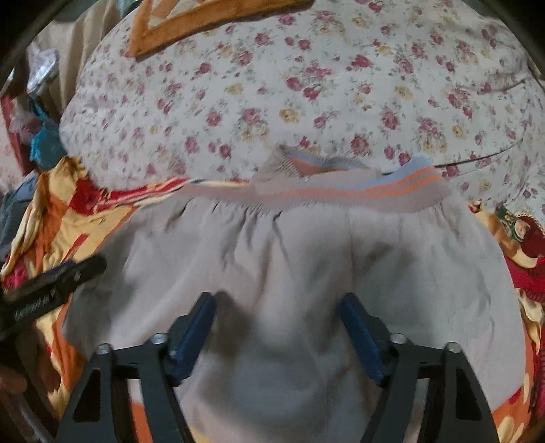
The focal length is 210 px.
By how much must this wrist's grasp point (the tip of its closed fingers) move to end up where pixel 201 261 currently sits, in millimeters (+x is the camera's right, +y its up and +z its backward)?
(-56, 22, -22)

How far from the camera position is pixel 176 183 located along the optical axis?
1.101 ft

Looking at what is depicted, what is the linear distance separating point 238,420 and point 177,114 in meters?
0.41

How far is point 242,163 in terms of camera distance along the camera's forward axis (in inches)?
11.82

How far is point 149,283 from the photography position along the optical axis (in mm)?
149

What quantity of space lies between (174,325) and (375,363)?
85 millimetres

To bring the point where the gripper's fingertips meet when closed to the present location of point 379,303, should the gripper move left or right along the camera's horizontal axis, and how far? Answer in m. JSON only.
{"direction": "right", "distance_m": 0.064}

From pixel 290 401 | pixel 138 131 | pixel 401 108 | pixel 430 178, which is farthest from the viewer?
pixel 138 131

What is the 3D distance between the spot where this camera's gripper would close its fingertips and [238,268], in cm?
3.4

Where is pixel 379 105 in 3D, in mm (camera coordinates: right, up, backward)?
(145, 187, -215)

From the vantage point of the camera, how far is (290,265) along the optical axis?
5.34 inches

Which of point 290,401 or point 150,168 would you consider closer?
point 290,401

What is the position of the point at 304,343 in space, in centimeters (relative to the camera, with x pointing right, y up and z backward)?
(1.7, -5.5, -10.5)

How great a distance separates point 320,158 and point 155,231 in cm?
21.9

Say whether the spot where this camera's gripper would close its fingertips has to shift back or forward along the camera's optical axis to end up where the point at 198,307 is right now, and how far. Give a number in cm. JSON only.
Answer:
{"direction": "back", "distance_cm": 3.3}

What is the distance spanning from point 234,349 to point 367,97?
320mm

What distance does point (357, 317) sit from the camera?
8.8 cm

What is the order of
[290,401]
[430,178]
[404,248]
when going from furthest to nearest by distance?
[430,178], [404,248], [290,401]

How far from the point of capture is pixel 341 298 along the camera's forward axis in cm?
12.0

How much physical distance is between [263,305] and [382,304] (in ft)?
0.24

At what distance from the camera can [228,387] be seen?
3.64 inches

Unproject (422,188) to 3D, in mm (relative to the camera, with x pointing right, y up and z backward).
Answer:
(148, 54, -167)

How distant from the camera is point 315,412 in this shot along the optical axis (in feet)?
0.26

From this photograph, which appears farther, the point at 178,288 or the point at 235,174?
the point at 235,174

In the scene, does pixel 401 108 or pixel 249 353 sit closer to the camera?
pixel 249 353

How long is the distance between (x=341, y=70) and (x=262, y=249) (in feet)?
0.93

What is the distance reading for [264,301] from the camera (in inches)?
4.93
